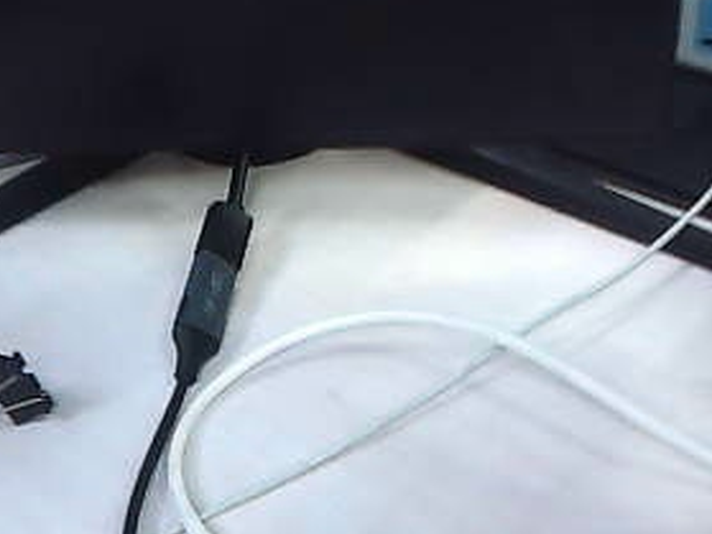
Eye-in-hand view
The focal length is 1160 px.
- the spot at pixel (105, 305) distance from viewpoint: 47.7 cm
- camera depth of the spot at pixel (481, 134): 47.0 cm
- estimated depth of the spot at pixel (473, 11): 43.2 cm
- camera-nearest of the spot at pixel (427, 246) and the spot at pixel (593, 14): The spot at pixel (593, 14)
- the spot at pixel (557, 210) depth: 51.2 cm
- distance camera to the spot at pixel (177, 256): 50.0 cm
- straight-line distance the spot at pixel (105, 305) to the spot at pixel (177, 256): 4.0 cm
